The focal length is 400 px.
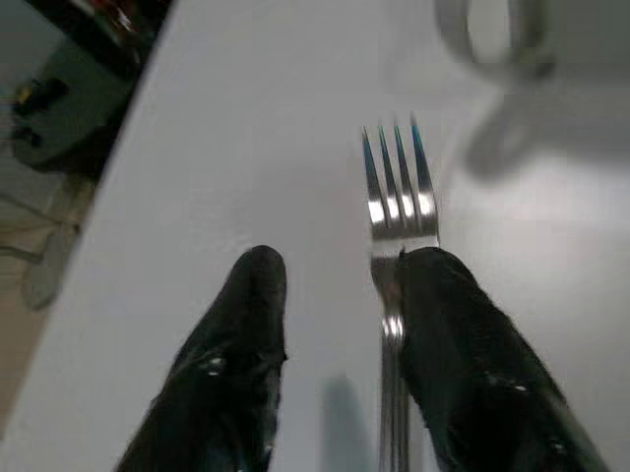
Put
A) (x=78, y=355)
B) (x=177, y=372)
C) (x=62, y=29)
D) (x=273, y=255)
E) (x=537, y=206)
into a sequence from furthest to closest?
(x=62, y=29), (x=78, y=355), (x=537, y=206), (x=273, y=255), (x=177, y=372)

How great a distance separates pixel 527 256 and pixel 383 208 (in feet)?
0.169

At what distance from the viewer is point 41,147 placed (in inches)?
33.09

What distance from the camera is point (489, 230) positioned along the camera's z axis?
0.454 ft

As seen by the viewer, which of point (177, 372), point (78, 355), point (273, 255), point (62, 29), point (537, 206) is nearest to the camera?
point (177, 372)

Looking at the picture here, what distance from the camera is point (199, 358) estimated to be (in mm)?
65

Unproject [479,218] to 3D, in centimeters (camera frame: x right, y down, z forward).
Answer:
(5.8, -0.4, 14.1)

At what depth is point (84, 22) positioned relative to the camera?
35.10 inches

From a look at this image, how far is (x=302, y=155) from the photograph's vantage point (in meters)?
0.190

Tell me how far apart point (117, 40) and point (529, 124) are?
94.4cm

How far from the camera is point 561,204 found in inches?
5.20

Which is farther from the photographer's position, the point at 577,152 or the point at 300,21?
the point at 300,21

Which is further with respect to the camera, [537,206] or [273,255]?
[537,206]

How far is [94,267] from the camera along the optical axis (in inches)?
9.21

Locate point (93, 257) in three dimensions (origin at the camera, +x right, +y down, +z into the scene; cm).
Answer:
(-13.4, 1.6, 23.8)

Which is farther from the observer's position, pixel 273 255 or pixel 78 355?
pixel 78 355

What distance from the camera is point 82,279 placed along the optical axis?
0.769ft

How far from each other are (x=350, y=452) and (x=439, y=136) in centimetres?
12.0

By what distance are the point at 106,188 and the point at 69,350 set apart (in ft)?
0.335

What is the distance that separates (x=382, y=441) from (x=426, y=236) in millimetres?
70

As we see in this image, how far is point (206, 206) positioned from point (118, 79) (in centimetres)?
73.8

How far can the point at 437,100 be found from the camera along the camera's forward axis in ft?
0.533

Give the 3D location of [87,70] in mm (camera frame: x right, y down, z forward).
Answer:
(-501, -350, 863)
